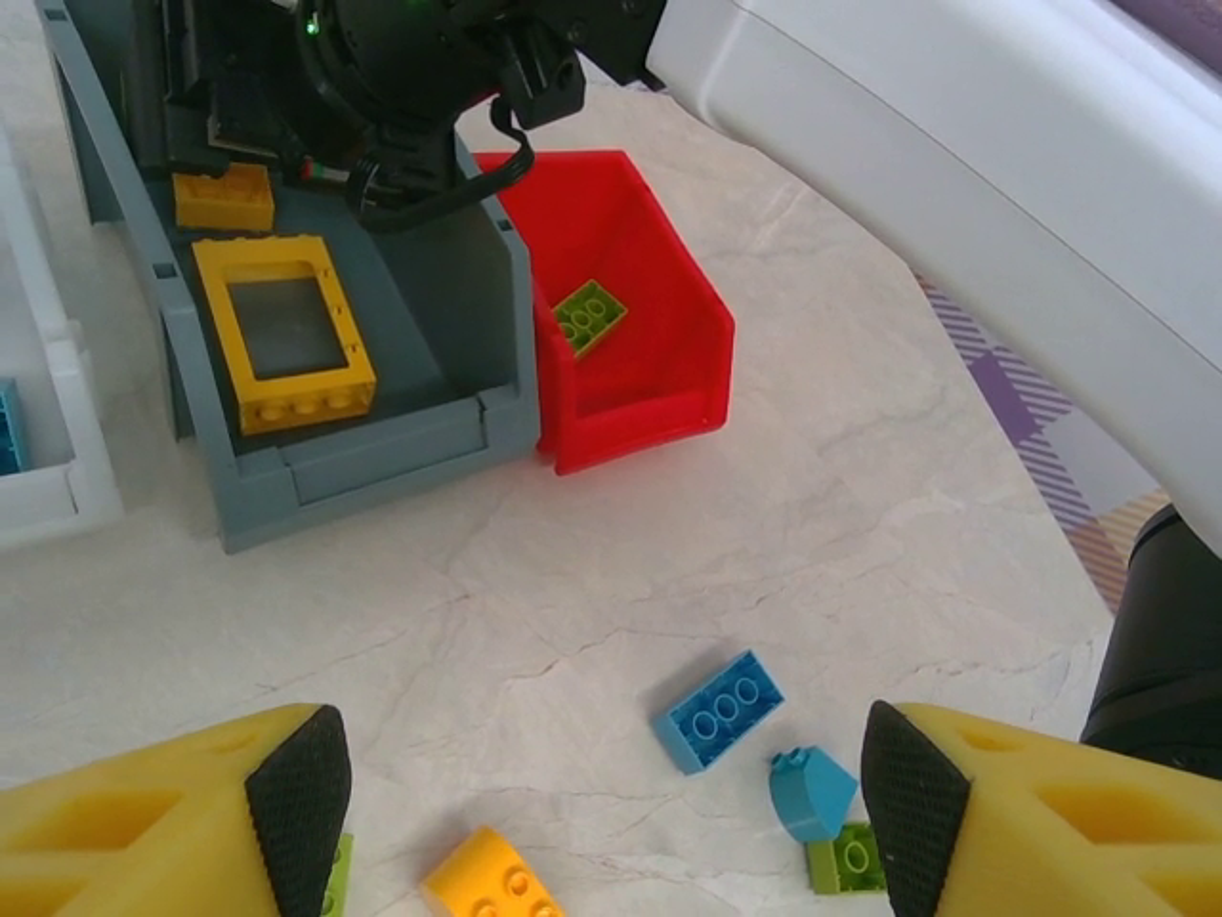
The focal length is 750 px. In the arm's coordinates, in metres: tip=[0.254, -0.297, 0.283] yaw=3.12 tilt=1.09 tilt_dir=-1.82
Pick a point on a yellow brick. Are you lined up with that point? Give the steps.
Yellow brick: at (499, 879)
Where the gripper would land if lowered straight down: (333, 891)
Offset right in the picture ≈ 0.055 m
Offset up in the picture ≈ 0.003 m
Picture right, in the arm's axes = (cos(yaw), sin(yaw)) = (cos(3.12), sin(3.12)) = (-1.000, 0.022)
Picture up, in the arm's axes = (-sin(yaw), cos(yaw)) = (-0.022, -1.000)
Move = offset right · picture right + offset up · picture up = 0.055 · (-1.000, 0.022) + 0.003 · (-0.022, -1.000) = (-0.055, -0.002) m
New position = tip + move = (0.254, -0.297) + (-0.055, -0.002) = (0.199, -0.299) m
Distance to move = √((-0.055)² + (-0.002)²) = 0.055 m
Lined up (within 0.02 m)? 0.055 ≥ 0.02, so no
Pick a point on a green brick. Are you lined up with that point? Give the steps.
Green brick: at (841, 860)
Where the gripper would land if lowered straight down: (333, 891)
Offset right in the picture ≈ 0.230 m
Offset up in the picture ≈ 0.017 m
Picture right, in the arm's axes = (cos(yaw), sin(yaw)) = (cos(3.12), sin(3.12)) = (-1.000, 0.022)
Picture up, in the arm's axes = (-sin(yaw), cos(yaw)) = (-0.022, -1.000)
Move = offset right · picture right + offset up · picture up = 0.230 · (-1.000, 0.022) + 0.017 · (-0.022, -1.000) = (-0.230, -0.012) m
New position = tip + move = (0.254, -0.297) + (-0.230, -0.012) = (0.024, -0.309) m
Distance to move = √((-0.230)² + (-0.012)²) = 0.230 m
Lined up (within 0.02 m)? 0.230 ≥ 0.02, so no
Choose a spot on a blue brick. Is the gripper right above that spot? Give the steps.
Blue brick: at (722, 709)
Where the gripper would land if lowered straight down: (333, 891)
Offset right in the picture ≈ 0.173 m
Offset up in the picture ≈ 0.085 m
Picture right, in the arm's axes = (cos(yaw), sin(yaw)) = (cos(3.12), sin(3.12)) = (-1.000, 0.022)
Picture up, in the arm's axes = (-sin(yaw), cos(yaw)) = (-0.022, -1.000)
Move = offset right · picture right + offset up · picture up = 0.173 · (-1.000, 0.022) + 0.085 · (-0.022, -1.000) = (-0.175, -0.081) m
New position = tip + move = (0.254, -0.297) + (-0.175, -0.081) = (0.079, -0.378) m
Distance to move = √((-0.175)² + (-0.081)²) = 0.193 m
Lined up (within 0.02 m)? 0.193 ≥ 0.02, so no
